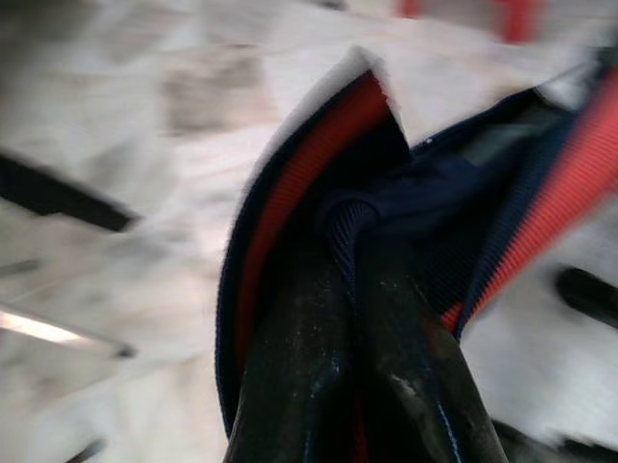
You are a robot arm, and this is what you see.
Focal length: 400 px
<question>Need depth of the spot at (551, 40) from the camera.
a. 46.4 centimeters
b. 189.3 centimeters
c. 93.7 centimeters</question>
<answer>c</answer>
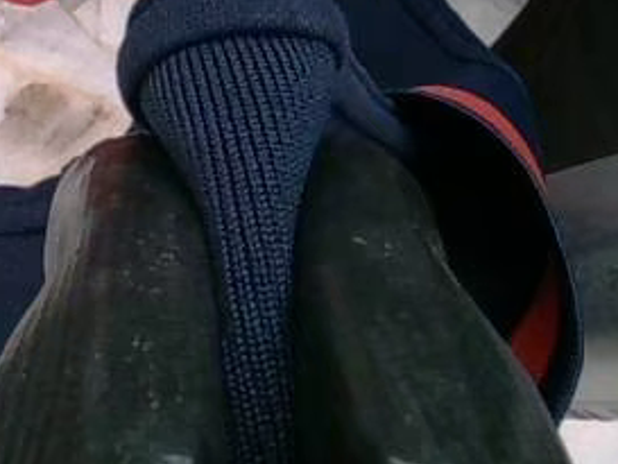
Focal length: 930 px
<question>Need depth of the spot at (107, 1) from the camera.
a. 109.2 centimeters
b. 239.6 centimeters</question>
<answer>a</answer>
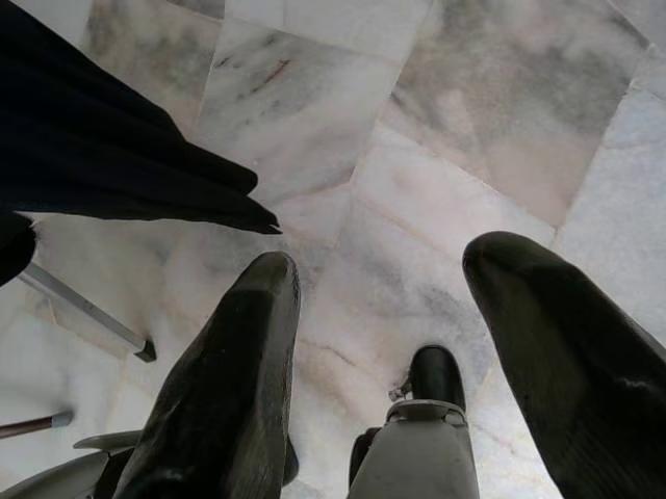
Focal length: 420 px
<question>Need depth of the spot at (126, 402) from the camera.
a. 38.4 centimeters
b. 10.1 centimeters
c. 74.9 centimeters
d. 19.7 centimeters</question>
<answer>c</answer>
